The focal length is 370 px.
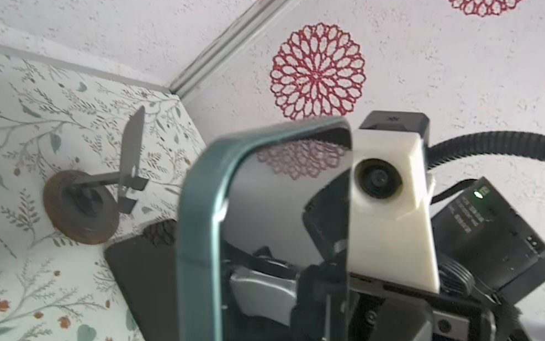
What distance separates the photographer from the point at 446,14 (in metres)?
0.694

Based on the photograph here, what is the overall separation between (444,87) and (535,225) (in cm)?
28.5

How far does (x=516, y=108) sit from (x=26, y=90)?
2.557 feet

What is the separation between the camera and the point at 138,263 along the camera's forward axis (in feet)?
1.523

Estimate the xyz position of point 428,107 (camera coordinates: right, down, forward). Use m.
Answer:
(0.302, -0.116, 0.715)

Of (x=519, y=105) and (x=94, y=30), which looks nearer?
(x=94, y=30)

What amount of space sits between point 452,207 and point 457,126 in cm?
53.0

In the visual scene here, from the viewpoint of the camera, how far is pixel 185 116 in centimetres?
79.7

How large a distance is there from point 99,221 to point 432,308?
0.386 meters

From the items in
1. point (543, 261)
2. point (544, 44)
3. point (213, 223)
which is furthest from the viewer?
point (544, 44)

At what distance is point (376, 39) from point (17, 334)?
0.707 m

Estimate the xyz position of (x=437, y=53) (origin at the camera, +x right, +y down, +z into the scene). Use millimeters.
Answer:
(317, -211, 703)

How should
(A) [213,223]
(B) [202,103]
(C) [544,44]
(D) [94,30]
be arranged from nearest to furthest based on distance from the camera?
(A) [213,223]
(D) [94,30]
(C) [544,44]
(B) [202,103]

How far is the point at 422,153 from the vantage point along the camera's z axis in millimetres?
155

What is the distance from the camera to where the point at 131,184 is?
1.460ft

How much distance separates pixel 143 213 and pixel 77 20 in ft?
0.967

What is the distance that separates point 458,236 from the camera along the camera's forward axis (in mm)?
227

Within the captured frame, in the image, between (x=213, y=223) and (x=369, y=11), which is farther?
(x=369, y=11)

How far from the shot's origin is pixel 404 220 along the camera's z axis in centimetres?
17.2

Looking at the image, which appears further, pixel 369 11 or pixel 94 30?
pixel 369 11

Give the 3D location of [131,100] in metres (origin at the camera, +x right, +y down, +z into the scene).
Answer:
(-0.251, -0.117, 0.663)

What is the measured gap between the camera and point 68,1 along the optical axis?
0.528m

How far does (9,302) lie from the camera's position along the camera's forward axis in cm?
32.8
